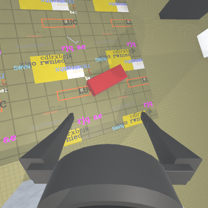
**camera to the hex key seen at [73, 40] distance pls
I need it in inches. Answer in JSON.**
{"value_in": 14.4}

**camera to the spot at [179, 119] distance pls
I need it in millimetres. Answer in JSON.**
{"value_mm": 1447}

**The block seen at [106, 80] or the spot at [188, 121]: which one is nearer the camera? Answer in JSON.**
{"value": "block seen at [106, 80]"}

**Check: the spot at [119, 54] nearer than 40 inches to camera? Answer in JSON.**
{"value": true}

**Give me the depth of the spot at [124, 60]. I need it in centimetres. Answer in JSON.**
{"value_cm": 40.9}

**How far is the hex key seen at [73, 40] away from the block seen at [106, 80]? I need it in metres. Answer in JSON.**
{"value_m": 0.180}

